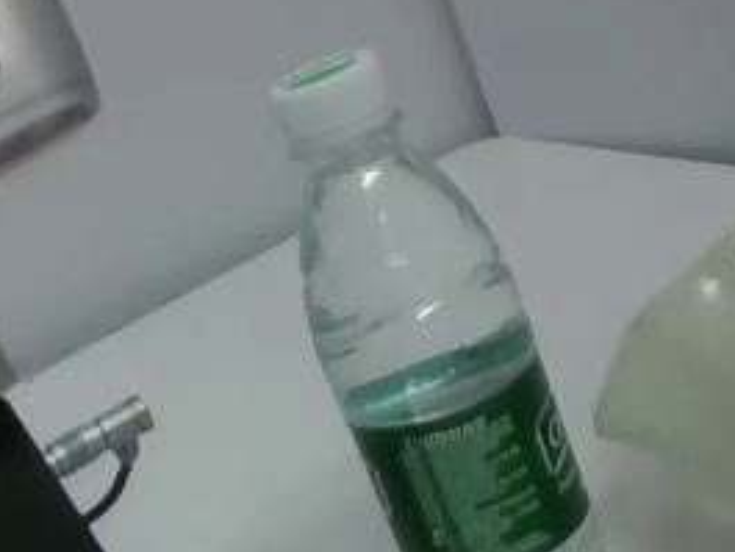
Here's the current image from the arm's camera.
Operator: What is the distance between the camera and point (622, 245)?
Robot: 754 millimetres
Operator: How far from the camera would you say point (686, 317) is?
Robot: 541 millimetres
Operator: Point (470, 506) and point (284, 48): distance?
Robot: 501 millimetres
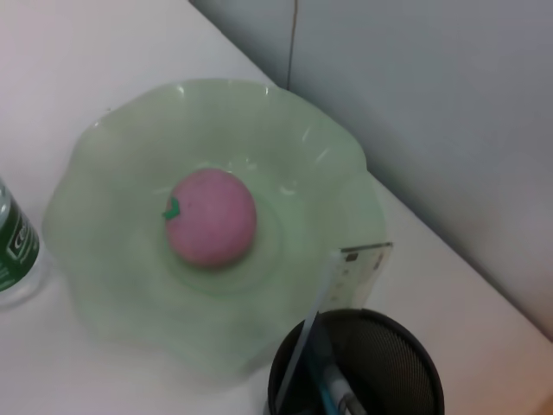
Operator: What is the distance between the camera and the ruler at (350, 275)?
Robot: 236 millimetres
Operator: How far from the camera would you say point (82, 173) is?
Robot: 350 millimetres
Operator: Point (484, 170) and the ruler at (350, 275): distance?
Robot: 164 millimetres
